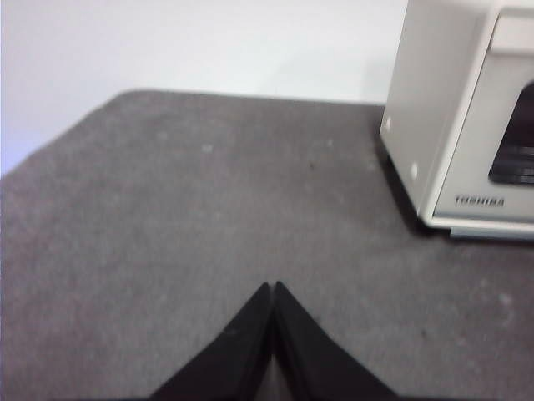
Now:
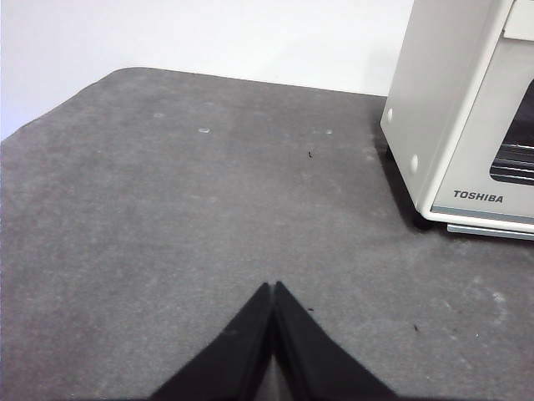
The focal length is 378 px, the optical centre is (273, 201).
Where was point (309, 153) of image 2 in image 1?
[311, 165]
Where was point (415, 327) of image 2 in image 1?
[422, 333]
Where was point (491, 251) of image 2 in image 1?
[496, 253]
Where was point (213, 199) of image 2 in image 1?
[218, 215]
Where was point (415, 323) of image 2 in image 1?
[423, 329]
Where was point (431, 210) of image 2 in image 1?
[433, 217]
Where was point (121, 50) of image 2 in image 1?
[124, 74]
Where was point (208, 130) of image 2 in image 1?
[211, 148]
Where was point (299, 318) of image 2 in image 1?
on the gripper
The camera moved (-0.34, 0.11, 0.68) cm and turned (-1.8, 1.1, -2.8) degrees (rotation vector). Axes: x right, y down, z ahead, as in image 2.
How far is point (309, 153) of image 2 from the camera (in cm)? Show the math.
In image 1: (311, 165)
Lens distortion: small
Without the rotation = (311, 165) rotated by (1.8, -1.1, 2.8) degrees = (306, 155)
Disparity in x = 306 − 309 = -3 px, too small to triangulate
Estimated depth ≈ 48.7 cm
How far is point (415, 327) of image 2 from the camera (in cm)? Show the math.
In image 1: (422, 333)
Lens distortion: small
Without the rotation = (422, 333) rotated by (1.8, -1.1, 2.8) degrees = (406, 326)
Disparity in x = 406 − 415 = -9 px, too small to triangulate
Estimated depth ≈ 27.0 cm
